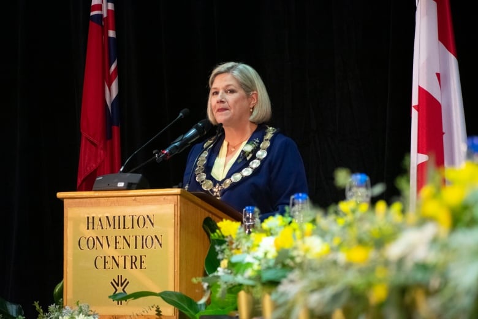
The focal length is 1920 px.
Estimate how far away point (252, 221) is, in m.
5.105
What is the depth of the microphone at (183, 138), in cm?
573.3
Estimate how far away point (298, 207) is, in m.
4.514
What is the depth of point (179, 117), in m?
5.885
